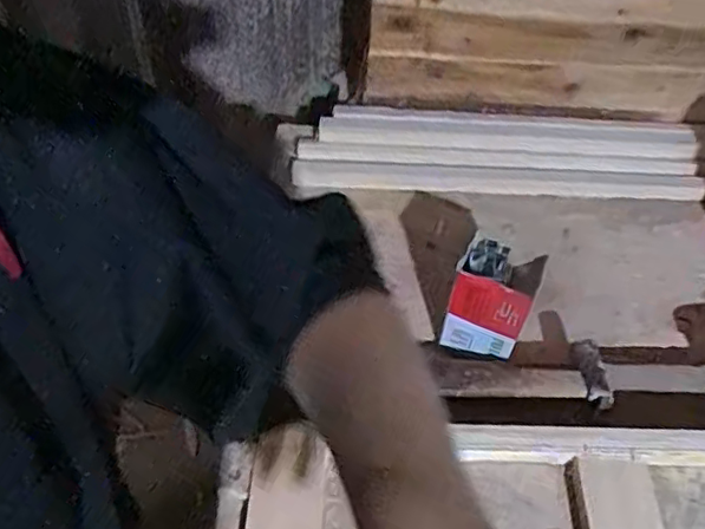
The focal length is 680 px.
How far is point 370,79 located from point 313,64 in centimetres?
20.0

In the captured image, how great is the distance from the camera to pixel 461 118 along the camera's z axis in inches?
30.32

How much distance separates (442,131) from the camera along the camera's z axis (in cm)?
76.9

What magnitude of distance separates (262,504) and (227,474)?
0.03 meters

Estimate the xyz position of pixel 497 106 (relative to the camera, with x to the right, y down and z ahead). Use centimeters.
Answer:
(17.0, -18.4, 79.0)

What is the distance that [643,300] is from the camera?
68.0cm

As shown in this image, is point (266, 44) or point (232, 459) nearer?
point (232, 459)

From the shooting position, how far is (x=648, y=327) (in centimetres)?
66.3

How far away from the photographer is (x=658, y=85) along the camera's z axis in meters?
0.77

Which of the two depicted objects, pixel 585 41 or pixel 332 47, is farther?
pixel 332 47

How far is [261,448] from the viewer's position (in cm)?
49.0

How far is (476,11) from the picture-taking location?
70.4 cm

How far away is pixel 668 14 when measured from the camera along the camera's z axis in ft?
2.32

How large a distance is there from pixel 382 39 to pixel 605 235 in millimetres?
322

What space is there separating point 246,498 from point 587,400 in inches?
11.06

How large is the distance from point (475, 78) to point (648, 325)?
0.33 metres

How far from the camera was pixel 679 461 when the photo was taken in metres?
0.50

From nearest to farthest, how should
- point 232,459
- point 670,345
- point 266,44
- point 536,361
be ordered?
1. point 232,459
2. point 536,361
3. point 670,345
4. point 266,44

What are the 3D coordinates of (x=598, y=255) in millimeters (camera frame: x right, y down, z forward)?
(259, -9, 711)

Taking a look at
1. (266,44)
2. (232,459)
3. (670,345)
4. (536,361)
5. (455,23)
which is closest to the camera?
(232,459)

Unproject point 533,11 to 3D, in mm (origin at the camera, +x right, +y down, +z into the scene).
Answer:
(187, -262, 700)

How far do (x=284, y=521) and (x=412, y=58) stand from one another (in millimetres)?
504

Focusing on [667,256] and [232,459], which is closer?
[232,459]
